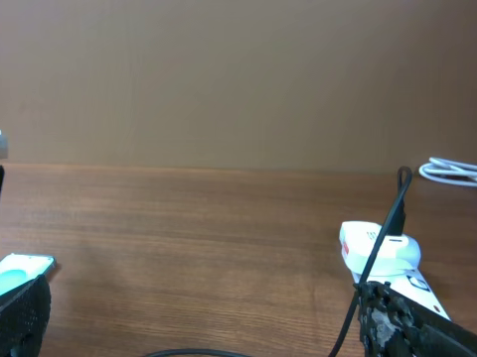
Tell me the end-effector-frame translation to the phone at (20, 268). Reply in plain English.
Go 218 millimetres left, 181 millimetres down and 223 millimetres forward.
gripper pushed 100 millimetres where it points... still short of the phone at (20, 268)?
Yes
